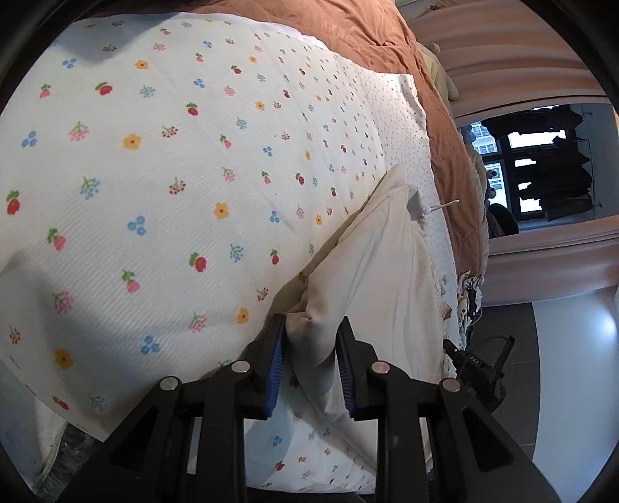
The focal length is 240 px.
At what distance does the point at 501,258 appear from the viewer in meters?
1.426

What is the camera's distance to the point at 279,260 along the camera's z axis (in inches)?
4.98

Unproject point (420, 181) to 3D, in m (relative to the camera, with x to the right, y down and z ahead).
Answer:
(0.281, -0.201, 0.521)

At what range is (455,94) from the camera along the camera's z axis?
1.004 m

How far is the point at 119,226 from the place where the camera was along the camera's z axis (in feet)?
0.208

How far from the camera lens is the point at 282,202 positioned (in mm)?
133

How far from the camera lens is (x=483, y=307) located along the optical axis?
1830 mm

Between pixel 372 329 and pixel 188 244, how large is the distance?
156mm

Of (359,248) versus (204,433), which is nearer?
(204,433)

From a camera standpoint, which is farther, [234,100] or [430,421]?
[234,100]

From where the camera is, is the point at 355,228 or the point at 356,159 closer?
the point at 355,228

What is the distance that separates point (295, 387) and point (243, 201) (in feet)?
0.347

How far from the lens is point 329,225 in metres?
0.168

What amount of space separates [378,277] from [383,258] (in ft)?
0.071

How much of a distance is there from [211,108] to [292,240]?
0.086m

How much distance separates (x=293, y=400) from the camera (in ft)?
0.400

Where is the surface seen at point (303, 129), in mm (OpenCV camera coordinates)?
(-2, -98, 156)

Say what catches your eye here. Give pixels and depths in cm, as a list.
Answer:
- white flowered sheet (154, 174): 7.5 cm
- large cream garment (379, 263): 20.9 cm
